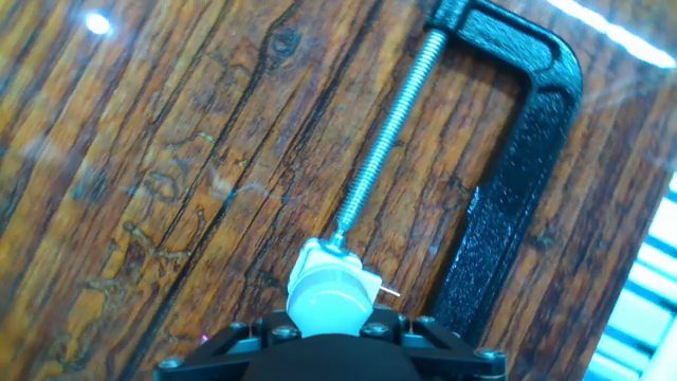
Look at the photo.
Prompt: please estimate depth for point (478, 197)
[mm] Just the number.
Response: 357

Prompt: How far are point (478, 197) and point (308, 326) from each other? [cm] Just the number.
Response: 18.8

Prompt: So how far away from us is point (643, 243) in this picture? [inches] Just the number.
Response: 14.8

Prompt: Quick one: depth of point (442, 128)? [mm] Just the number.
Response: 366

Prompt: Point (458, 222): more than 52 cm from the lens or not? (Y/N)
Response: N.

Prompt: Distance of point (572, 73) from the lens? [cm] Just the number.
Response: 35.6

